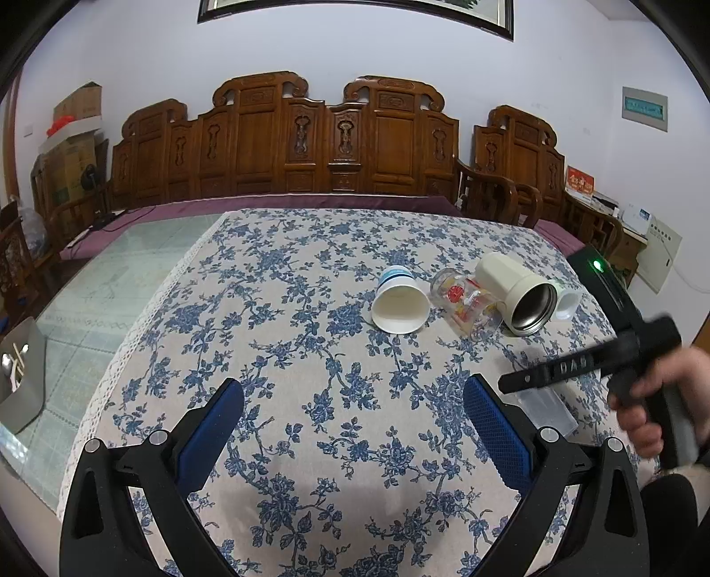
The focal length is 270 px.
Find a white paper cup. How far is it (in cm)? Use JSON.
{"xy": [400, 304], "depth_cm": 32.9}
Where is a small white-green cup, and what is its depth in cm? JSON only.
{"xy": [568, 302], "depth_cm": 37.0}
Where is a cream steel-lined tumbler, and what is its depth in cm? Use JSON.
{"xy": [517, 293], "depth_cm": 31.7}
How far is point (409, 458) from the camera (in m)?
0.213
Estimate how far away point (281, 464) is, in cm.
20.2
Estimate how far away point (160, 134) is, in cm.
105.0
